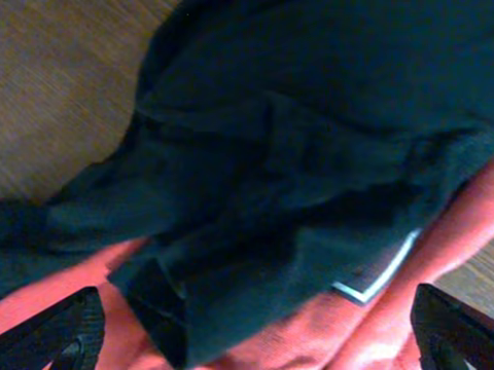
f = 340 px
Query: How far from the tips of my gripper is the dark cloth located at <328, 107>?
Result: About 0.084 metres.
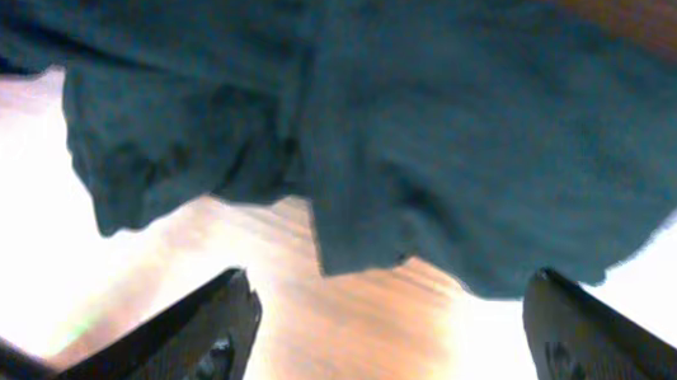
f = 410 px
Query: How far from the tips of my gripper is the dark cloth located at <492, 144>?
Result: About 0.084 metres.
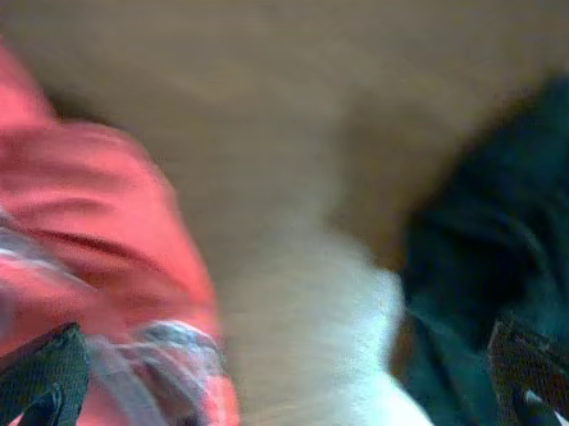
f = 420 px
Query: How far from the tips of my gripper is the dark cloth located at <552, 239>?
Result: About 0.210 metres.
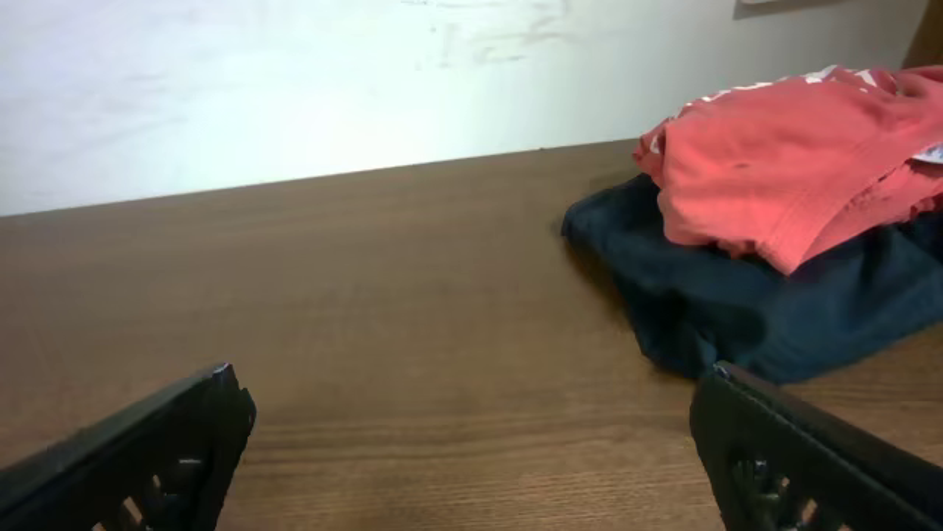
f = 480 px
Query: How far from the tips of my gripper is the garment located at <784, 168>?
Result: About 0.285 metres.
